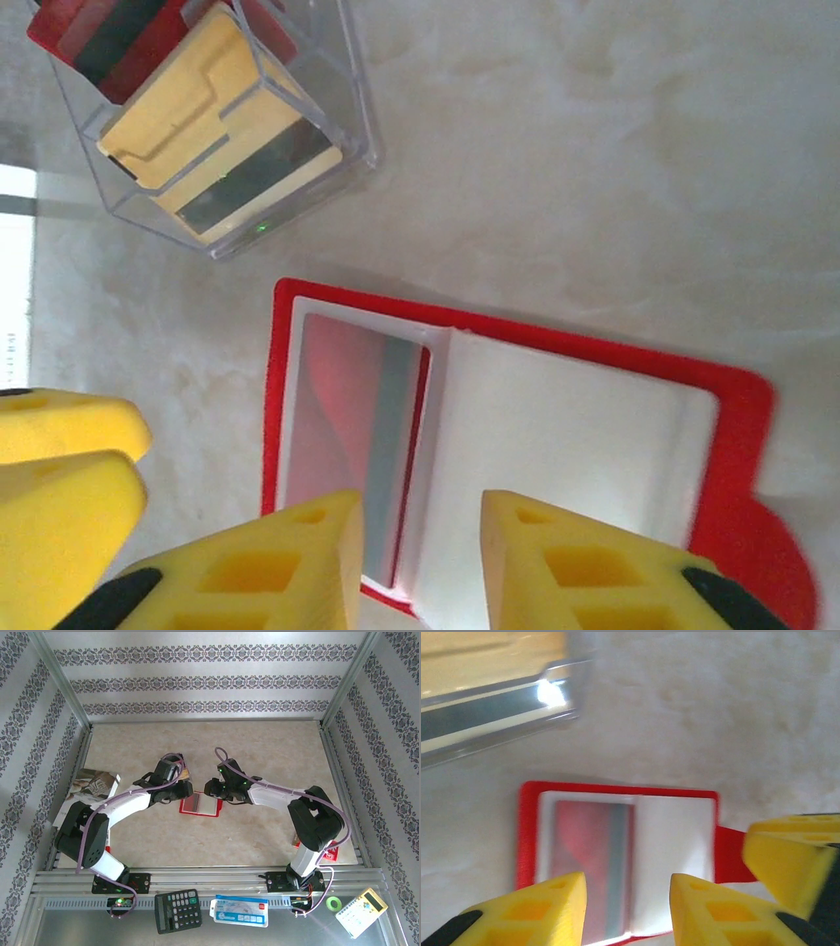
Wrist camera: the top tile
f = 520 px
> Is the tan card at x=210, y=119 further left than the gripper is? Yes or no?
yes
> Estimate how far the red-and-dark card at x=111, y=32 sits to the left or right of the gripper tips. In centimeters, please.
Roughly 11.0 cm left for the red-and-dark card at x=111, y=32.
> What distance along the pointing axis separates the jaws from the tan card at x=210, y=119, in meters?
Close to 0.120 m.
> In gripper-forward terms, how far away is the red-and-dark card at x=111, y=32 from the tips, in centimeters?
14.0 cm.
